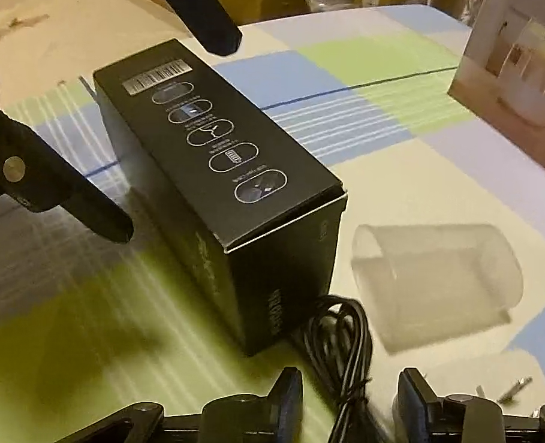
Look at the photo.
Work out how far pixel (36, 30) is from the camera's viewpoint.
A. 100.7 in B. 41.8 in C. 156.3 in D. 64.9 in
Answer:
B.
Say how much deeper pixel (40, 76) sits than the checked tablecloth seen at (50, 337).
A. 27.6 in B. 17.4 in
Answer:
A.
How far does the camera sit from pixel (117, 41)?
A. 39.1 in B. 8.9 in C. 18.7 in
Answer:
A.
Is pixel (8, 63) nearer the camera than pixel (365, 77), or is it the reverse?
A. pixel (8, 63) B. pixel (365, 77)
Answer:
B.
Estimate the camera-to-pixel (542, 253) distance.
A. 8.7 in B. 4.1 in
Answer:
A.
